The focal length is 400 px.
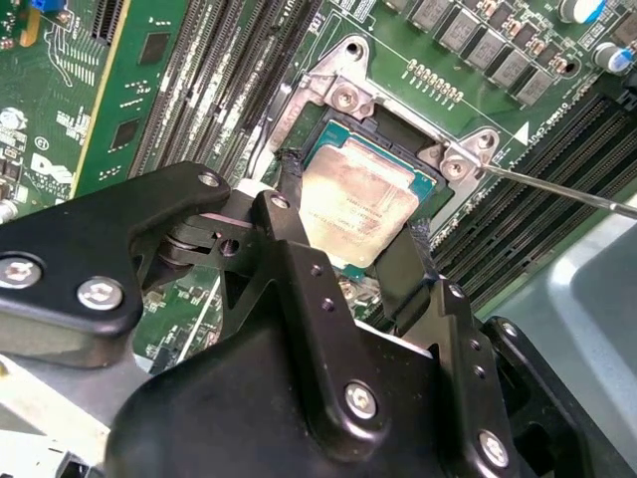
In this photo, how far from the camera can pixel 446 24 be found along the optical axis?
11.5 cm

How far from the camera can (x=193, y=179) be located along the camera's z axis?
101 millimetres

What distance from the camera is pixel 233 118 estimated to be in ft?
0.45

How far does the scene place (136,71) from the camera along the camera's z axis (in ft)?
0.36

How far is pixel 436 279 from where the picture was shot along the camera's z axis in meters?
0.13

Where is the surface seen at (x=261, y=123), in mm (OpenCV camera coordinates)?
(-19, -39, 138)

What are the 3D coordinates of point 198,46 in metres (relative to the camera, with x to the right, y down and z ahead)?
(-0.037, -0.060, 0.123)

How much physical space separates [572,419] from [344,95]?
0.11m

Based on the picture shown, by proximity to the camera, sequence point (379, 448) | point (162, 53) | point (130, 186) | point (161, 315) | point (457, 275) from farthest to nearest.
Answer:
point (161, 315) → point (457, 275) → point (162, 53) → point (130, 186) → point (379, 448)

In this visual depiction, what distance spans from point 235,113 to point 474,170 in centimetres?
8.7

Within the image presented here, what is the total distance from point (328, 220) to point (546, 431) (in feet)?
0.30

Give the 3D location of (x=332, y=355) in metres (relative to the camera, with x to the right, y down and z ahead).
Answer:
(0.003, 0.020, 0.067)

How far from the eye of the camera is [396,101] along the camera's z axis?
0.434 ft

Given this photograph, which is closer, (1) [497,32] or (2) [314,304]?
(2) [314,304]

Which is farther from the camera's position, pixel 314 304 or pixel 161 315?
pixel 161 315

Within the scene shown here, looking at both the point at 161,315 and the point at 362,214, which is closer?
the point at 362,214

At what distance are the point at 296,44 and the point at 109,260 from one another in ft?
0.29

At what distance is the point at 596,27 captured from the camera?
11.8cm

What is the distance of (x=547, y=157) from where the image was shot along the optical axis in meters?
0.14

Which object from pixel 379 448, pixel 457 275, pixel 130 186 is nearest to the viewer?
pixel 379 448

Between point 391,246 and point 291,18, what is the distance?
86 millimetres

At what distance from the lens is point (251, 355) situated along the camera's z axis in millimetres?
67

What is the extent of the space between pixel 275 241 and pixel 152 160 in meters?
0.08
